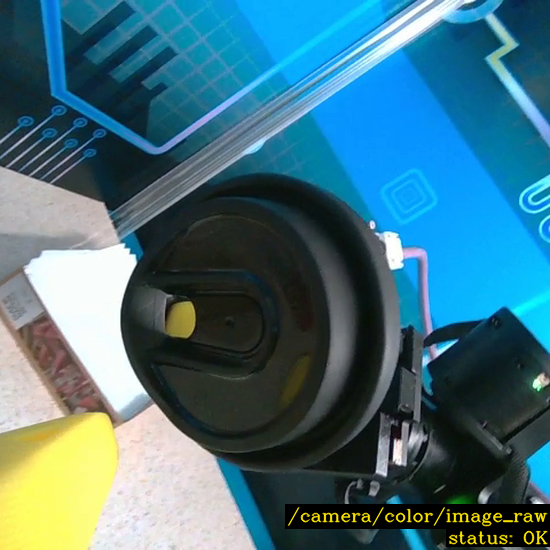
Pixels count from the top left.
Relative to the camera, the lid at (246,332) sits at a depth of 12.8 cm.
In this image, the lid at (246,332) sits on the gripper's left.
